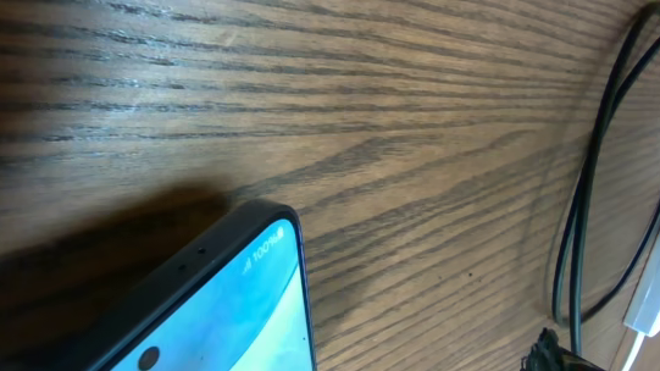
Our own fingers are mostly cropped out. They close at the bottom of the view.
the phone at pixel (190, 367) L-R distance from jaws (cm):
left 2.7
